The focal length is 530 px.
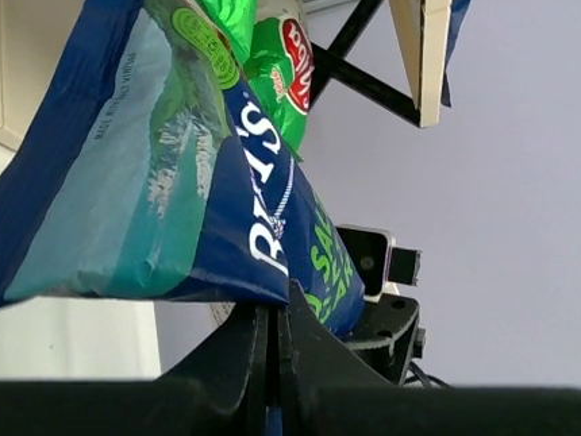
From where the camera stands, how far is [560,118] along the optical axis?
0.768 meters

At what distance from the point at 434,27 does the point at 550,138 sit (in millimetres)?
414

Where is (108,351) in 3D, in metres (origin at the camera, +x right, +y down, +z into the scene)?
(-0.217, 0.159, 0.620)

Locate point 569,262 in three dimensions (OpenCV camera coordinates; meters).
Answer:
(0.382, 0.061, 0.721)

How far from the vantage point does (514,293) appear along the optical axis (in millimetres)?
730

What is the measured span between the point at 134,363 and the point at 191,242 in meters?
0.627

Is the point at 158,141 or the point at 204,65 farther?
the point at 204,65

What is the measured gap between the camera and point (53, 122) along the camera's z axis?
0.366 ft

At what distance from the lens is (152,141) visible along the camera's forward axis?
11.1cm

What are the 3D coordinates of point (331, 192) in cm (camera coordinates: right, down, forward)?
(6.4, -4.0, 83.0)

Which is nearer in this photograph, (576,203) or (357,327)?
(357,327)

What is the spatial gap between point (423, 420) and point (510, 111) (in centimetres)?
83.6

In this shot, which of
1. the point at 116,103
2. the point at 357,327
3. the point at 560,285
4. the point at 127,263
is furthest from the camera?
the point at 560,285

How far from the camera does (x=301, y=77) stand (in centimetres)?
56.2

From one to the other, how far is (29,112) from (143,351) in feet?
1.130

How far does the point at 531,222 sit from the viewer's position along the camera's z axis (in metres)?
0.745

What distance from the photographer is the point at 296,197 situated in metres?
0.154

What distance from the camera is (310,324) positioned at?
0.356 feet

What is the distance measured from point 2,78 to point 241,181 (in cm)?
47.7

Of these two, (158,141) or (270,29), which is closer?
(158,141)

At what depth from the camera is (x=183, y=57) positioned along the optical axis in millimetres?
129

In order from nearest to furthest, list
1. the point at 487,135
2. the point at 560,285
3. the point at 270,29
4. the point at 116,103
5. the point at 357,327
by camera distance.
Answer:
the point at 116,103
the point at 357,327
the point at 270,29
the point at 560,285
the point at 487,135

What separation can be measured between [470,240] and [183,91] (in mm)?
701
